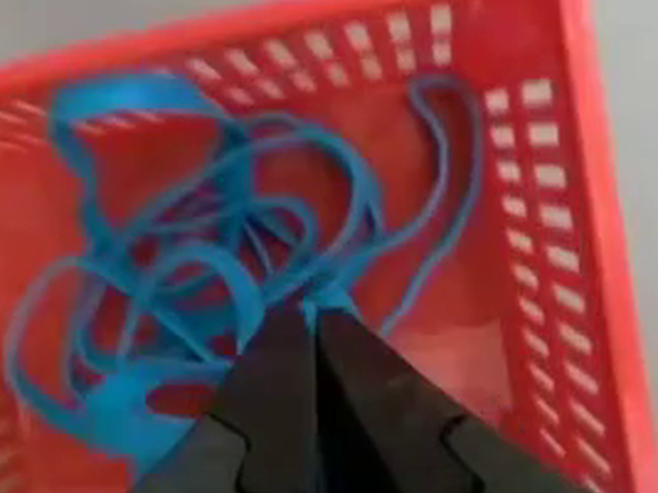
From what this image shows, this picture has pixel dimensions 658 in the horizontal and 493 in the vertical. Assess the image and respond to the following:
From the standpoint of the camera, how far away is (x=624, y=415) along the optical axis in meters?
0.122

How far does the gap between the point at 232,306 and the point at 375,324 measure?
0.032 m

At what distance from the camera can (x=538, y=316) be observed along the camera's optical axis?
16.0cm

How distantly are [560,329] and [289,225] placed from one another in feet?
0.200

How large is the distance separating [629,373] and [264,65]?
78 millimetres

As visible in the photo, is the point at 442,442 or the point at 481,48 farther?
the point at 481,48

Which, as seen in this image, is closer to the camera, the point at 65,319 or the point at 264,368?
the point at 264,368

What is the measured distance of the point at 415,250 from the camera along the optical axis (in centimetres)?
17.9

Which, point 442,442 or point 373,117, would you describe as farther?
point 373,117

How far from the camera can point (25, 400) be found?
185 millimetres

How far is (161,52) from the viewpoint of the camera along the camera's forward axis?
128 millimetres

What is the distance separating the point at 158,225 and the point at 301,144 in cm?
3.6

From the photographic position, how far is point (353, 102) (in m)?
0.175

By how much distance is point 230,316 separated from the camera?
176mm

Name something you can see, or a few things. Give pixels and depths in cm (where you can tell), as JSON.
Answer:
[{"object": "blue bands", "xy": [173, 297]}, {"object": "red basket", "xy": [558, 232], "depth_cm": 13.8}]

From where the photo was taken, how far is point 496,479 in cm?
6.6

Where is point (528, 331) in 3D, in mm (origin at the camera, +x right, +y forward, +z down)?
(39, 167, 17)

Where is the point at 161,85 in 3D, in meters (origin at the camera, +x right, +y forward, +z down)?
(-0.030, 0.138, -0.028)
